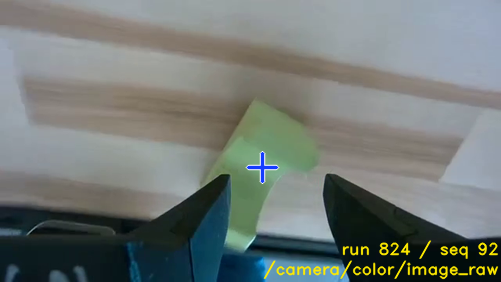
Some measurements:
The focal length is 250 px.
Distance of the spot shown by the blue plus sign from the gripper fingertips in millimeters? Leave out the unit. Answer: 19
